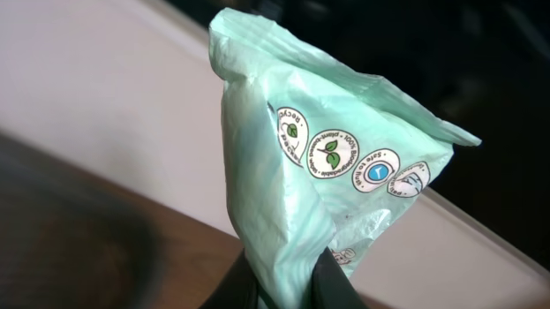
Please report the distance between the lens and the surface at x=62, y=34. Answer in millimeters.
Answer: Estimated at 458 mm.
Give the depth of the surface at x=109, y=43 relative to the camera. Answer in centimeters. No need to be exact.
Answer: Maybe 47 cm.
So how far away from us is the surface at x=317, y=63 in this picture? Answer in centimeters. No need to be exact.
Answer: It's roughly 9 cm from the lens.
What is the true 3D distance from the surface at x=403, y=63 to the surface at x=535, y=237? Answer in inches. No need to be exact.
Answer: Somewhere around 27 in.
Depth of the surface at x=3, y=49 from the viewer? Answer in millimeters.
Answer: I'd estimate 472 mm.
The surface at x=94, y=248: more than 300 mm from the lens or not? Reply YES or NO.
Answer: YES
